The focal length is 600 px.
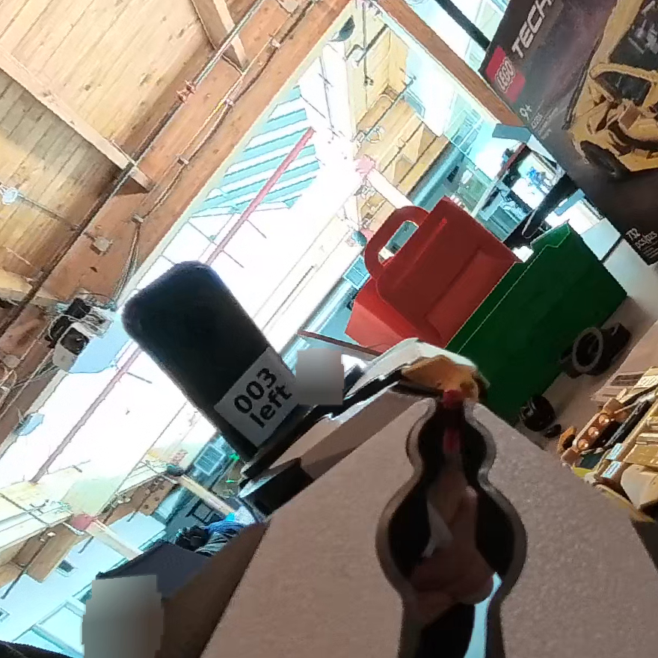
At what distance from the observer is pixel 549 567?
0.251 ft

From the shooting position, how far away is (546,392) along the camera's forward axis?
2.056 feet

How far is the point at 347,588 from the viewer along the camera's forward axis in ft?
0.26

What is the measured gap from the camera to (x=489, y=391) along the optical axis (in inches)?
25.05

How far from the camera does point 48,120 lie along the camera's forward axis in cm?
473.8

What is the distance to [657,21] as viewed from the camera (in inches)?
17.68
